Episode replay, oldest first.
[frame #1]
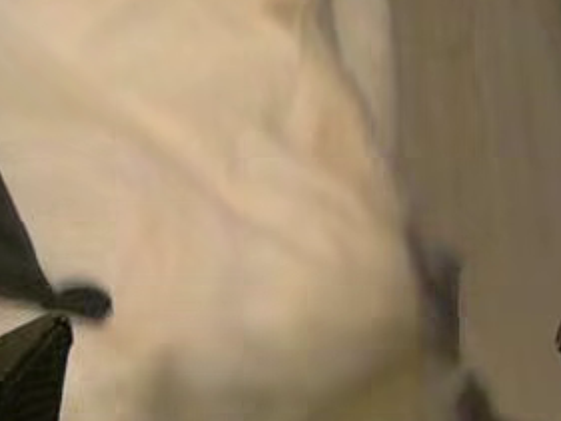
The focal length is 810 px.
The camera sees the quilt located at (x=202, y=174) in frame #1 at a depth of 0.23 m.
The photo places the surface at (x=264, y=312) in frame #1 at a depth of 0.21 m.
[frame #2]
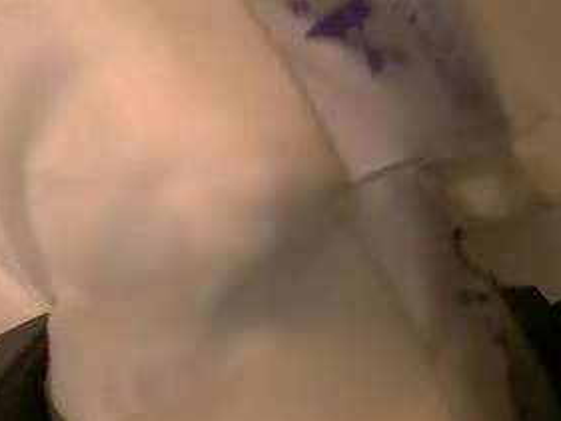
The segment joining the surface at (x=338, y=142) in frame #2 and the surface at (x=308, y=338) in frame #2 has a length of 0.03 m.
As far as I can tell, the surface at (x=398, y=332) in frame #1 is 0.22 m from the camera.
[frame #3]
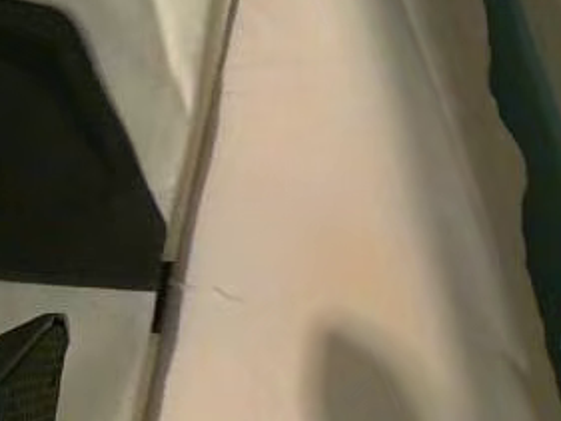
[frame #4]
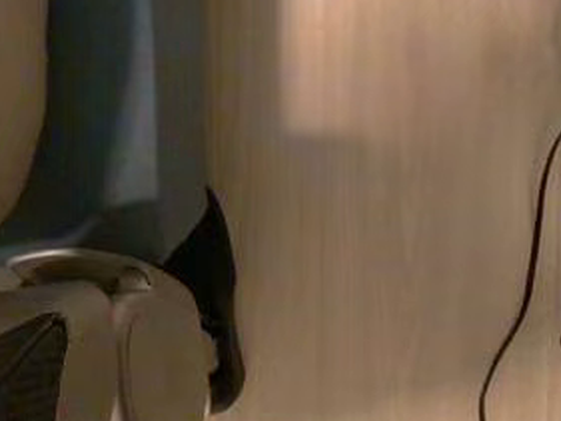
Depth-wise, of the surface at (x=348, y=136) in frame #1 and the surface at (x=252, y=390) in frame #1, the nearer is the surface at (x=252, y=390) in frame #1.
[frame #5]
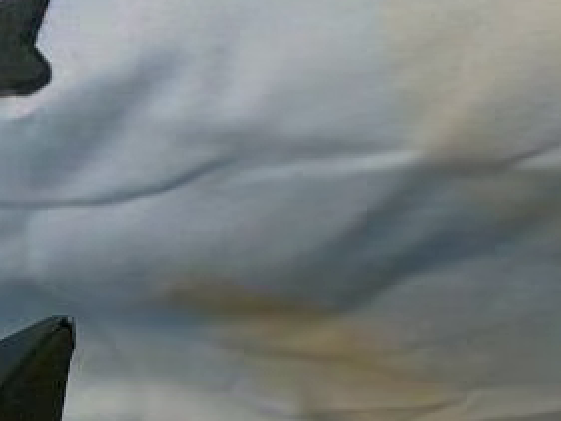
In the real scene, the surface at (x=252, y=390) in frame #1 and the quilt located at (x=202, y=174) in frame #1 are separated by 0.06 m, point to point.
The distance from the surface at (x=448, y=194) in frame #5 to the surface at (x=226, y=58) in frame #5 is 0.04 m.
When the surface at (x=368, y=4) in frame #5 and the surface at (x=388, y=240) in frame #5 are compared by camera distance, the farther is the surface at (x=388, y=240) in frame #5.
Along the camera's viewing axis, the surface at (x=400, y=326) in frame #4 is 0.61 m out.
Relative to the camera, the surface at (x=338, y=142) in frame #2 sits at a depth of 0.10 m.
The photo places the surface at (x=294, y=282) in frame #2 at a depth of 0.09 m.
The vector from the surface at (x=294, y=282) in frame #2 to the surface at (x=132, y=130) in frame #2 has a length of 0.03 m.
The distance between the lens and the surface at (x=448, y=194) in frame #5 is 0.13 m.
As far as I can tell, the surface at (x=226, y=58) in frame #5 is 0.12 m from the camera.
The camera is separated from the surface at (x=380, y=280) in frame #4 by 0.61 m.
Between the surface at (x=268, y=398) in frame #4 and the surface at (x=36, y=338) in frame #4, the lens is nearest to the surface at (x=36, y=338) in frame #4.
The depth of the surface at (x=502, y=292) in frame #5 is 0.13 m.
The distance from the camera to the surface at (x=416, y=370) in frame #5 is 0.16 m.
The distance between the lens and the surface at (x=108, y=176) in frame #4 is 0.34 m.
